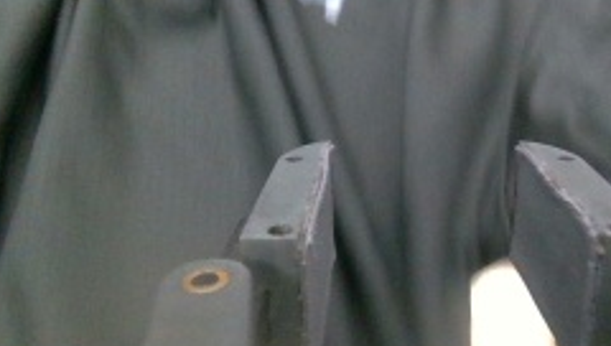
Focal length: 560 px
camera to the point at [456, 118] distance pls
No need to be exact. Answer: 6 inches from the camera.
distance camera the point at [408, 166]
No need to be exact. Answer: Somewhere near 5 inches.
The point at [70, 217] vs the point at [176, 311]: is the first one nearer the camera? Answer: no
Tell me how far into the scene the point at [103, 286] sits, measured from the camera. No need to be exact. Answer: Roughly 5 inches from the viewpoint.
checking depth order, the point at [512, 108] or the point at [535, 176] nearer the camera? Answer: The point at [535, 176] is nearer.
Work out how far the point at [70, 217] is from the point at [535, 176]. No need to be exact. Answer: Roughly 4 inches in a straight line.
Report the point-to-point distance between the point at [103, 286] and the point at [408, 166]. No need to be exact. Answer: That's roughly 3 inches.
